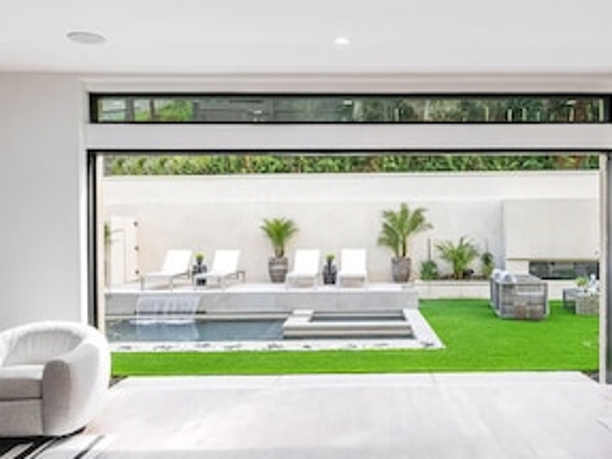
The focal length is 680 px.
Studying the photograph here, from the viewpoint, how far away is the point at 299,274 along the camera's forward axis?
478 inches

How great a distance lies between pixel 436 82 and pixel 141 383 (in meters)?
3.45

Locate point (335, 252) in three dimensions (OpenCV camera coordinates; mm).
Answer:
(622, 468, 13523)

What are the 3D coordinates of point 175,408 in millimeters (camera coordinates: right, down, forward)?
(-927, 1296, 4998)

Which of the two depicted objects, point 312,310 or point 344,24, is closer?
point 344,24

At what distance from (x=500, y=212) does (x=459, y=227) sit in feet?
2.83

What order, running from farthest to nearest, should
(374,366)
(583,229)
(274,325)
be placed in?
(583,229) > (274,325) > (374,366)

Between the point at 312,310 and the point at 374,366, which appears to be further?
the point at 312,310

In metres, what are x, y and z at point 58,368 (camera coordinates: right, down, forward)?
(-1.49, 0.84, 4.25)

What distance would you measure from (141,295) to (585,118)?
7464 millimetres

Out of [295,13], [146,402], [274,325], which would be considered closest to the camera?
[295,13]

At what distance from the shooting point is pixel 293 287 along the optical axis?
1175cm

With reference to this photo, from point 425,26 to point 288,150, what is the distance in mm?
1742

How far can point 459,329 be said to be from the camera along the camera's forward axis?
28.7 feet

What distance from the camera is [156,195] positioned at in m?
13.9

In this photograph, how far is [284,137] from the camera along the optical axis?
18.0ft

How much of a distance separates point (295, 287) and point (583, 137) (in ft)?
23.2

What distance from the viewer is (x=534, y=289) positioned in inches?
382

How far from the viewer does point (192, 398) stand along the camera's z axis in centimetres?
528

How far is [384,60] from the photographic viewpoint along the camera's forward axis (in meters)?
4.96

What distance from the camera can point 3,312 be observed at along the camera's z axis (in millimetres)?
5442

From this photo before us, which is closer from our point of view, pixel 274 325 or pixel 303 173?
pixel 274 325

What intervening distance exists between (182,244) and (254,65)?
892cm
